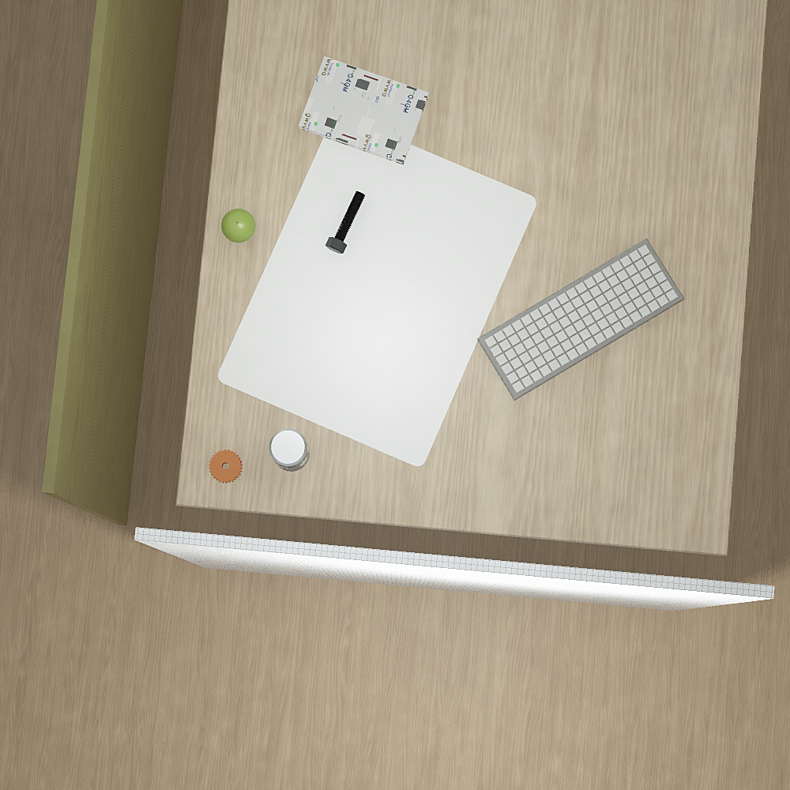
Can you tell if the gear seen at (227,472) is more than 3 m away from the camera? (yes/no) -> yes
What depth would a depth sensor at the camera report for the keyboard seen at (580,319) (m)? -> 3.7 m
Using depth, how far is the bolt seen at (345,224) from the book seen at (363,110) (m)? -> 0.2 m
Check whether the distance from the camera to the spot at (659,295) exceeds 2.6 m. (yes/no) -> yes
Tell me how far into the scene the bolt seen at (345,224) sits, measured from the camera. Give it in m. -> 3.7 m
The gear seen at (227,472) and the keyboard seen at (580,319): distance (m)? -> 0.7 m
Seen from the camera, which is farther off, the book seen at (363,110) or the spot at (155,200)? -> the spot at (155,200)
